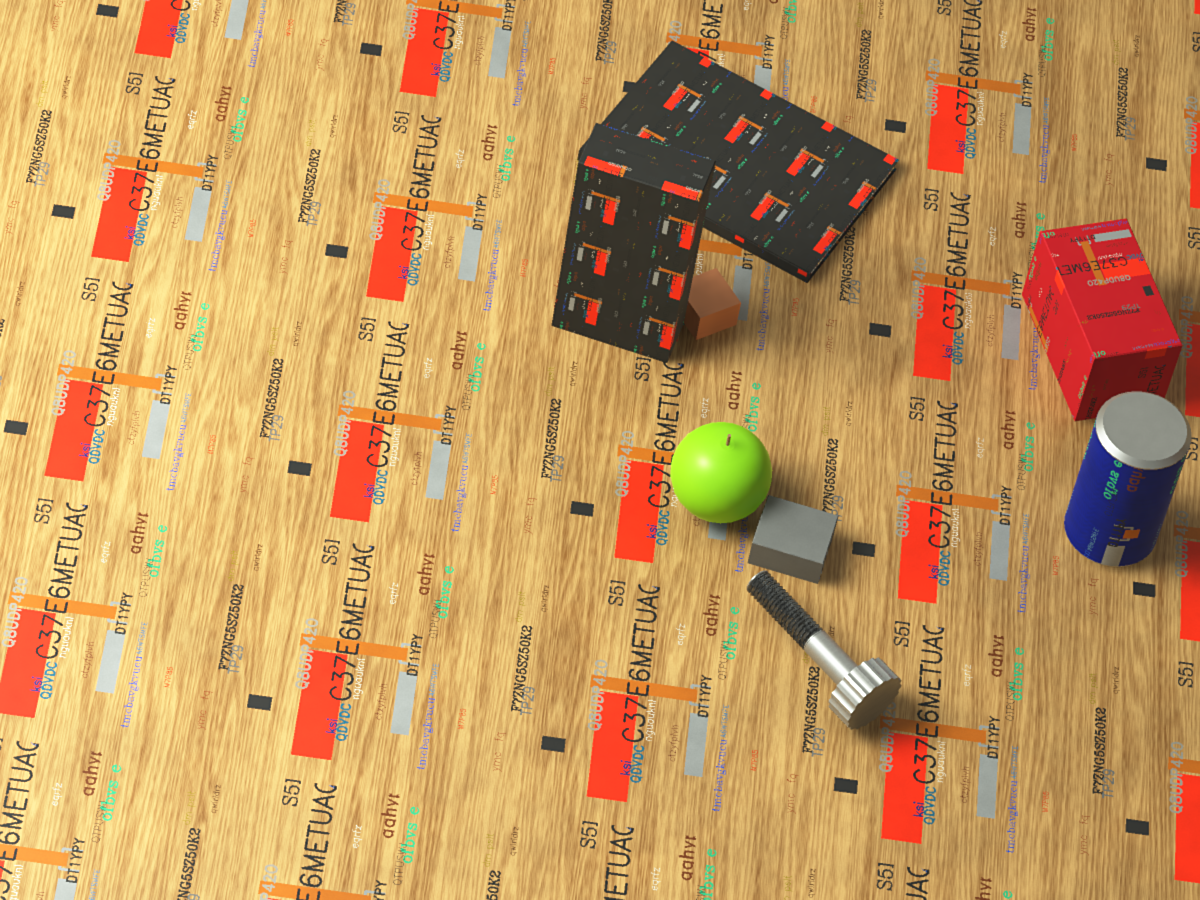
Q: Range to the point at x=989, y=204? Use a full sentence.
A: The z-distance from the camera to the point at x=989, y=204 is 340 cm.
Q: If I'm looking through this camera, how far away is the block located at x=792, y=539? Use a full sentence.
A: Measured from the camera, the block located at x=792, y=539 is 316 cm away.
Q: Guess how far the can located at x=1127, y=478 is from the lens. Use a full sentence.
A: In this image, the depth of the can located at x=1127, y=478 is roughly 313 cm.
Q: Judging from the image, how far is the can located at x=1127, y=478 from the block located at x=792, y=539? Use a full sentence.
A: The distance from the can located at x=1127, y=478 to the block located at x=792, y=539 is 23 cm.
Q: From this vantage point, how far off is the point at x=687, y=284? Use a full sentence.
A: The range from the camera to the point at x=687, y=284 is 324 cm.
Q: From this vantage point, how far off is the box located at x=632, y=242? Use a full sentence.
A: The scene depth at the box located at x=632, y=242 is 319 cm.
